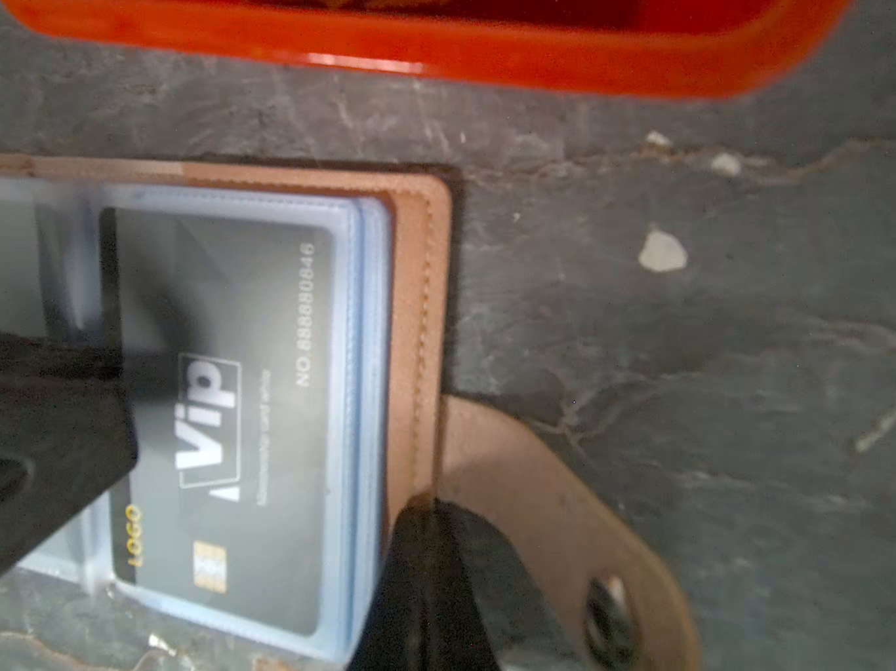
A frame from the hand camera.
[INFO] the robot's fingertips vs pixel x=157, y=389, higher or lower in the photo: lower
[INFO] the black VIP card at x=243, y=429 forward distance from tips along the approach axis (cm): 0.9
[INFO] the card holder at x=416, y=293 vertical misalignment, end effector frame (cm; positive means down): -4.6
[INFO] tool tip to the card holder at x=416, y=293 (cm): 4.9
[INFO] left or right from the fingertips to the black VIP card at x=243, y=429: left
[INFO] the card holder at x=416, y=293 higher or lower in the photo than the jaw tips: higher
